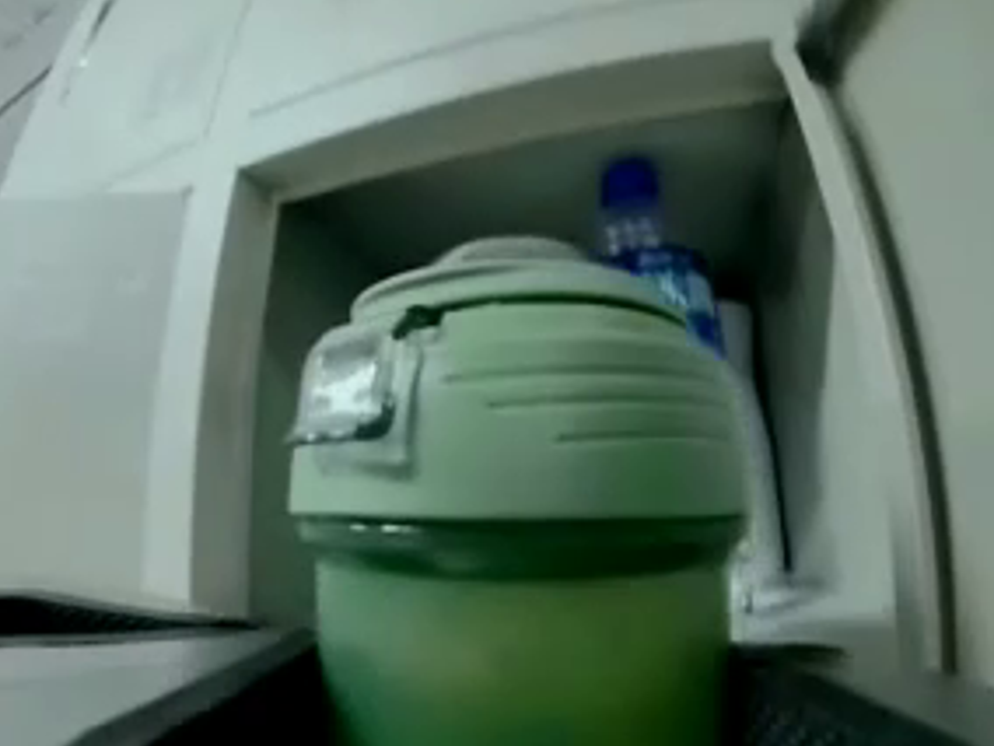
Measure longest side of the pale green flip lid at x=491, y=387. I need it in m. 0.063 meters
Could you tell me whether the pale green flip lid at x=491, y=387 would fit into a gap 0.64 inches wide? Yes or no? No
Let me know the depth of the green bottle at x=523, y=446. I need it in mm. 63 millimeters
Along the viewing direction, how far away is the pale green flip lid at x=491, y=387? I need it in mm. 64 millimeters
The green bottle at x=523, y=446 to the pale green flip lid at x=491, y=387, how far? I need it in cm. 0.8 centimeters
